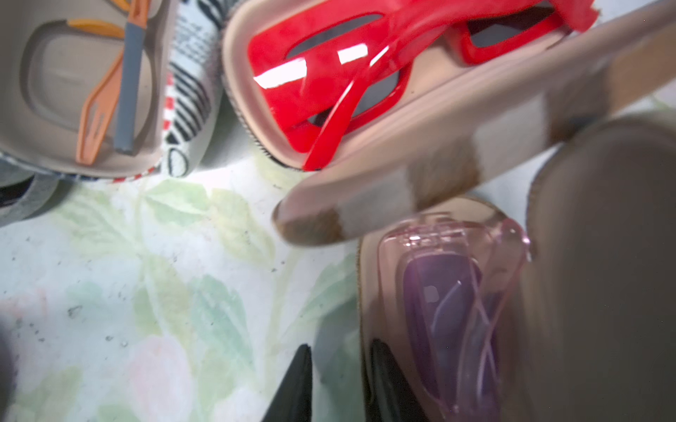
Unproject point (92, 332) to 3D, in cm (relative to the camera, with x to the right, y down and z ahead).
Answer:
(-12.2, 5.2, 11.6)

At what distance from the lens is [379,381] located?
3.10 inches

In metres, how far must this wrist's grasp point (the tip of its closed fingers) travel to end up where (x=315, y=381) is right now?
0.02

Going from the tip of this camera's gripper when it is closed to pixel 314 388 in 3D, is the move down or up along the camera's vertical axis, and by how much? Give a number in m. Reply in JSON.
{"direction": "down", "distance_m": 0.018}

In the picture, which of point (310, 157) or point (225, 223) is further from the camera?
point (225, 223)

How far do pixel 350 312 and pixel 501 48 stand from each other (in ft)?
0.41

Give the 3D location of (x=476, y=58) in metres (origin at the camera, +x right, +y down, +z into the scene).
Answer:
(0.059, -0.064, 0.102)

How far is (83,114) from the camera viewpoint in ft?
0.33

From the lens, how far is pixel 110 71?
10.0 centimetres

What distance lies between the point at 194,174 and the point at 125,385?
9.9 centimetres

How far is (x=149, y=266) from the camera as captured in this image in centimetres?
11.9

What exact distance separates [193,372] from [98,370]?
48 millimetres

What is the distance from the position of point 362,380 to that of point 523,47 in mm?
148

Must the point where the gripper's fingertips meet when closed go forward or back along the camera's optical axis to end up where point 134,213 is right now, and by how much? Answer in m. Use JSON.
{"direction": "forward", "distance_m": 0.029}

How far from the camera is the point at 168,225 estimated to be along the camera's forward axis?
0.12 meters

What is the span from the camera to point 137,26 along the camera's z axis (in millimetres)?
105

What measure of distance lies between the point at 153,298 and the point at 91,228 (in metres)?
0.05

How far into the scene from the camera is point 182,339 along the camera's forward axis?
111 mm

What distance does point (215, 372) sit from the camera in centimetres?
10.7

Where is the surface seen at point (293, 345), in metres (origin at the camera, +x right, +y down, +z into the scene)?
(-0.021, 0.053, 0.106)

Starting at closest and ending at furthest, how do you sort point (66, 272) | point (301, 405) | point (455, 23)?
point (301, 405)
point (455, 23)
point (66, 272)

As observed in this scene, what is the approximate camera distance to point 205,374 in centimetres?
10.8

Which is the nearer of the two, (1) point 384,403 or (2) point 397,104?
(1) point 384,403

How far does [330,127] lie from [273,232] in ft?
0.18

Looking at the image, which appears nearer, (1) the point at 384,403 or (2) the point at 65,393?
(1) the point at 384,403

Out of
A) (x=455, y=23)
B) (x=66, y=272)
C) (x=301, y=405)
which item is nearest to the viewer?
(x=301, y=405)

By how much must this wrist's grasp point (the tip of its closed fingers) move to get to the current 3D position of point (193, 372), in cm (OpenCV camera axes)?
(-6.8, 1.5, 1.3)
